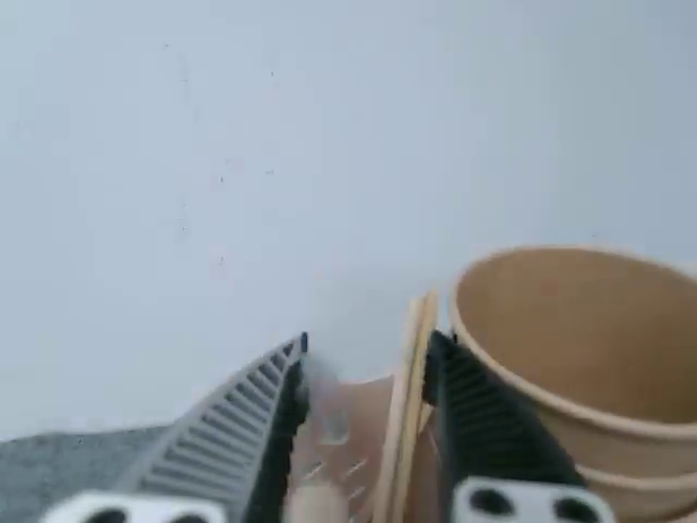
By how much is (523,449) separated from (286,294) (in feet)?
0.856

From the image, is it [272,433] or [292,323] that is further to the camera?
[292,323]

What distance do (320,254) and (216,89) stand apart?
120mm

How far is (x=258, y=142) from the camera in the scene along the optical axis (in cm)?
28.6

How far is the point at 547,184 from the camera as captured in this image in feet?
1.126

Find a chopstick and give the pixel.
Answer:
(406, 402)

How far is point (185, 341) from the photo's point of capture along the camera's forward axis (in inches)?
13.17

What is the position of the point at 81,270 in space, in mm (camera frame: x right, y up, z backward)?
(-159, -5, -297)

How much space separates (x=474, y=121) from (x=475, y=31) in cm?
5.2

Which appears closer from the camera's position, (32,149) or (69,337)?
(32,149)

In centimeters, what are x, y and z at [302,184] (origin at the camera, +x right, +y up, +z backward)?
(-2.7, 4.8, -30.4)

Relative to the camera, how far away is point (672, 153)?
1.164 ft

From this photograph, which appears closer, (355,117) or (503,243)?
(355,117)

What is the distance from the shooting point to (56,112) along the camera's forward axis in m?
0.256

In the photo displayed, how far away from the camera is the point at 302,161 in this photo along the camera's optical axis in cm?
29.7

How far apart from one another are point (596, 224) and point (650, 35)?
0.424 ft

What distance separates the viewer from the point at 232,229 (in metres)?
0.307

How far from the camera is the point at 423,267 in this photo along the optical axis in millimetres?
351
